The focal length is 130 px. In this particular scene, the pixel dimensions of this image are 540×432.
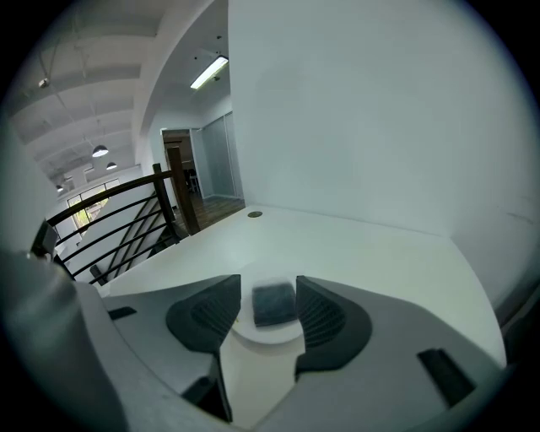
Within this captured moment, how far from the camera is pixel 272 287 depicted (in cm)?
21.6

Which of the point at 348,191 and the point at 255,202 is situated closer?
the point at 348,191

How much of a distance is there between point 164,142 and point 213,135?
165.5 centimetres

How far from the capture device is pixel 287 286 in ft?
0.702

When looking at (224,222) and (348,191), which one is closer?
(348,191)

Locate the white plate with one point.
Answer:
[266, 337]

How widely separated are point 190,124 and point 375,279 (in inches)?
207.77

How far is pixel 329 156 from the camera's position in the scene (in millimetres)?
379

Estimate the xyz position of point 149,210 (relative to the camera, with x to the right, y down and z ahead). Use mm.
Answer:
(-2673, -95, 2255)

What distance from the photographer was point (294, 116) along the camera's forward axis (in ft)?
1.256

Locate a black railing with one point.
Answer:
(161, 187)

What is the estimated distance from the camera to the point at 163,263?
28.3cm

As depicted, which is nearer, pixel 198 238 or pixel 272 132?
pixel 198 238

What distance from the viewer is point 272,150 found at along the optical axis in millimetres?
490

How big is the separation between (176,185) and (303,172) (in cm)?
163.7

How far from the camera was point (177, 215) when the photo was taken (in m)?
3.304

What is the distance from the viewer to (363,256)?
0.256 metres

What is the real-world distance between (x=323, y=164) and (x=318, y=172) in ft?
0.113

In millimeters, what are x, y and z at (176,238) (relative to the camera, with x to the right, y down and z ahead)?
(-1296, 335, 1561)
